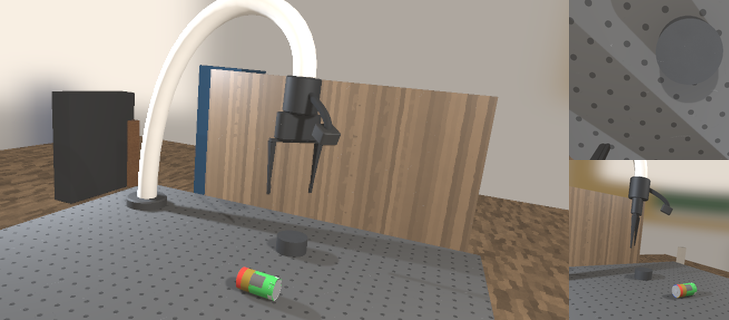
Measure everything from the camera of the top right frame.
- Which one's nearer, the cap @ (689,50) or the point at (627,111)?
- It looks like the cap @ (689,50) is nearer.
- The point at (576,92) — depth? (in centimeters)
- Around 24.8 centimeters.
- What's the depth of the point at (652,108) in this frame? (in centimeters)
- I'd say 24.7 centimeters.
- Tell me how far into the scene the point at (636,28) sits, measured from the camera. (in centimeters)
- The point at (636,28) sits about 21.8 centimeters away.
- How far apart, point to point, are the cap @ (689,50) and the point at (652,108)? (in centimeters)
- 8.5 centimeters or so.
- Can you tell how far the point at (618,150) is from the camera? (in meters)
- It's about 0.270 meters away.
